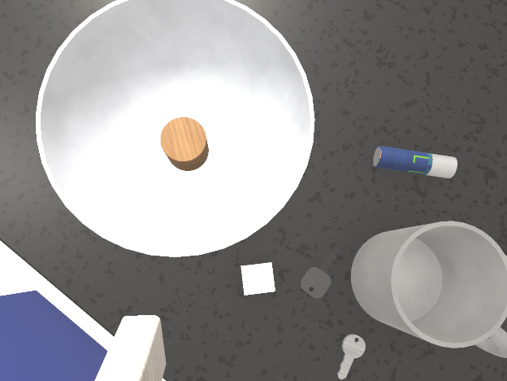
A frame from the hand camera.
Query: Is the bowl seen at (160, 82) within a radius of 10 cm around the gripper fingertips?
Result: no
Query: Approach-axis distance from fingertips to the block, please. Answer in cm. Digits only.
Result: 18.7
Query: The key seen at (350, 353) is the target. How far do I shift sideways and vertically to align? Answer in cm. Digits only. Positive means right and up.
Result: 6.0, -16.1
